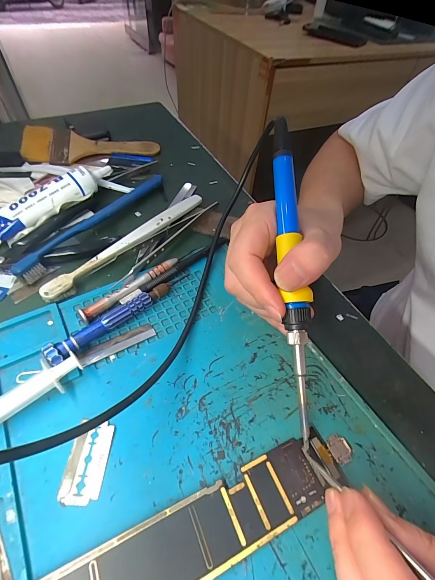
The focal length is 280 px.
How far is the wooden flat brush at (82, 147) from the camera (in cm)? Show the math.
Opposite edges: (20, 141), (157, 154)
True size parallel to the image plane ≈ 17.9 cm
Size in pixels = √((157 − 20)² + (154 − 141)²) = 138 px
Distance from the camera = focal length × true size / size in pixels = 280 × 17.9 / 138 = 36.3 cm
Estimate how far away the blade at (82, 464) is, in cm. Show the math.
Opposite edges: (105, 422), (84, 506)
True size parallel to the image plane ≈ 5.1 cm
Size in pixels = √((105 − 84)² + (506 − 422)²) = 87 px
Distance from the camera = focal length × true size / size in pixels = 280 × 5.1 / 87 = 16.4 cm
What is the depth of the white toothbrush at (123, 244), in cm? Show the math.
Opposite edges: (41, 297), (202, 199)
True size parallel to the image plane ≈ 18.1 cm
Size in pixels = √((202 − 41)² + (297 − 199)²) = 188 px
Distance from the camera = focal length × true size / size in pixels = 280 × 18.1 / 188 = 27.0 cm
